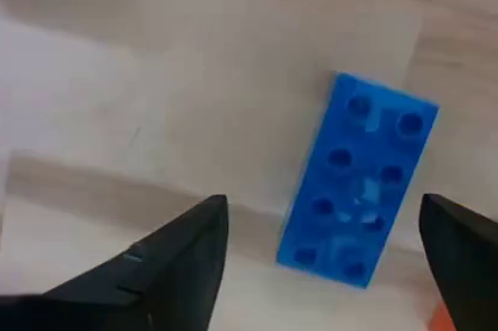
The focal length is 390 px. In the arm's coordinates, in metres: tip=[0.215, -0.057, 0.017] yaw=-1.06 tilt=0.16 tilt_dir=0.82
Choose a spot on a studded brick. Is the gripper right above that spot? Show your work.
Studded brick: at (359, 180)
Going straight down, the gripper lands at: (333, 203)
Offset right in the image ≈ 0.008 m
Offset up in the image ≈ 0.007 m
Image right, in the arm's axes = (cos(yaw), sin(yaw)) = (cos(-1.06), sin(-1.06)) = (0.489, -0.872)
Image up, in the arm's axes = (-sin(yaw), cos(yaw)) = (0.872, 0.489)
Move = offset right × image right + offset up × image up = 0.008 × (0.489, -0.872) + 0.007 × (0.872, 0.489) = (0.010, -0.004) m
Goal = tip + move = (0.215, -0.057) + (0.010, -0.004) = (0.225, -0.061) m
Distance to move = √(0.010² + (-0.004)²) = 0.011 m
Lined up (within 0.02 m)? 0.011 < 0.02, so yes
